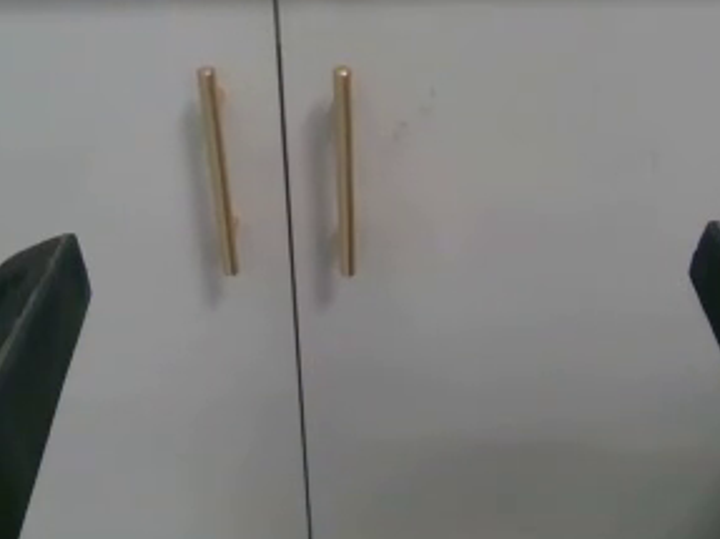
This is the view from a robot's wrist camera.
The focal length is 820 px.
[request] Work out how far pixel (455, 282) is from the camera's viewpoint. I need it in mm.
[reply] 542 millimetres.
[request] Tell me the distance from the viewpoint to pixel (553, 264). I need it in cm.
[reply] 53.5 centimetres.
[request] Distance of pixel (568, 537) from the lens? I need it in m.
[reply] 0.708 metres.
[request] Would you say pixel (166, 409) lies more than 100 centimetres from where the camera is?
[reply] No.
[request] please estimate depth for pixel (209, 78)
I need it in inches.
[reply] 17.0 inches.
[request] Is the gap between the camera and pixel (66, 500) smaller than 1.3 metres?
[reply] Yes.
